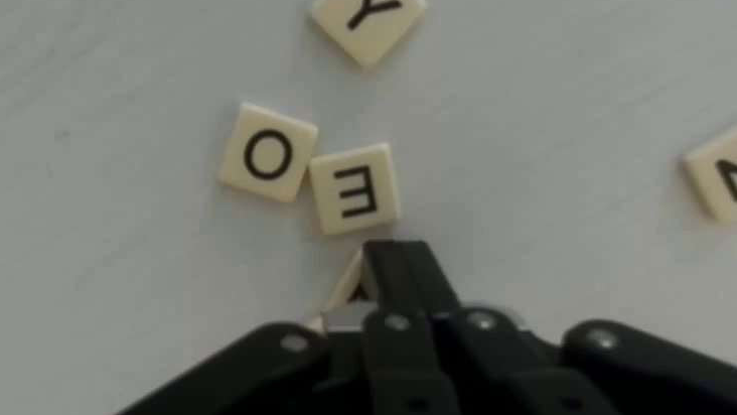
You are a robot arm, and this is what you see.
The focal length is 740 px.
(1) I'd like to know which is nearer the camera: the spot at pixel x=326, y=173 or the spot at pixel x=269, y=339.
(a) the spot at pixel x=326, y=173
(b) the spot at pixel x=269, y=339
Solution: (b)
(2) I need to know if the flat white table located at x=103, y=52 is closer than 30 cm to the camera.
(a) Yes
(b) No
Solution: (a)
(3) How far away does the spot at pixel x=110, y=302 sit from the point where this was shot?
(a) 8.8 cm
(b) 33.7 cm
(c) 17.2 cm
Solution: (c)
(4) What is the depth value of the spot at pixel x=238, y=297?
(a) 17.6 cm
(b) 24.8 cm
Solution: (a)
